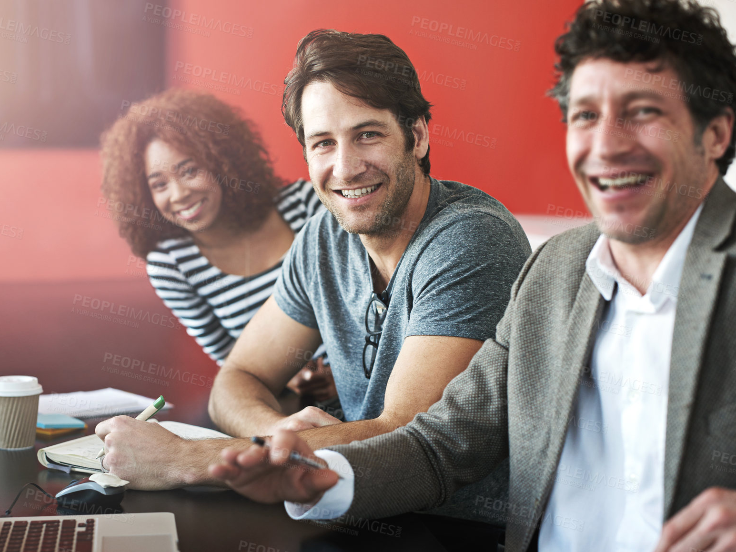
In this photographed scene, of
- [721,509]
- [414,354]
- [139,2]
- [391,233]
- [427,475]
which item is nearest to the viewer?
[721,509]

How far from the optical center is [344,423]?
52.2 inches

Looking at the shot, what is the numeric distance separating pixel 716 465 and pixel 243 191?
2.03 m

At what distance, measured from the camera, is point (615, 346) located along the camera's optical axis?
1.01m

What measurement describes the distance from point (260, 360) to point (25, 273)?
47.3 inches

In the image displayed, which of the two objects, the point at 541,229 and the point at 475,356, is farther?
the point at 541,229

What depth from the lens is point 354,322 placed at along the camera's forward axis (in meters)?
1.70

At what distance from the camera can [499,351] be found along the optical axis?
113 cm

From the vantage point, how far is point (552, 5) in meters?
2.76

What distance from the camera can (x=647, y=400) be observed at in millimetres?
946

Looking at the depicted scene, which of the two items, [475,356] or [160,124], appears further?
[160,124]

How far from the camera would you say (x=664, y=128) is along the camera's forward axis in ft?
3.01

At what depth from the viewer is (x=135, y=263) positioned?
2574 millimetres

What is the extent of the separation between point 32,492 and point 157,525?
0.30 m

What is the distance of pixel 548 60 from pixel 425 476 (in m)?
2.22

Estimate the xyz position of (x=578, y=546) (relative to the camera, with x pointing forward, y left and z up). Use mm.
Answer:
(1032, -336, -434)

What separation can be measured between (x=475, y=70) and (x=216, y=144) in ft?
3.70

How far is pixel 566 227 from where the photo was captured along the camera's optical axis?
2.88 meters

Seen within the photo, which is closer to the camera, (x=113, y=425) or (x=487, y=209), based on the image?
(x=113, y=425)

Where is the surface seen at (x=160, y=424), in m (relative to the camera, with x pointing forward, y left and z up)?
(1.38, 0.45, -0.32)

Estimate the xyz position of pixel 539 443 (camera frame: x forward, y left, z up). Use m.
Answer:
(1.04, -0.28, -0.27)

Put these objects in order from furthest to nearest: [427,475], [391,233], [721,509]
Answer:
[391,233]
[427,475]
[721,509]

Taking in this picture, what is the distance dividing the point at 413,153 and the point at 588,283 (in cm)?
79
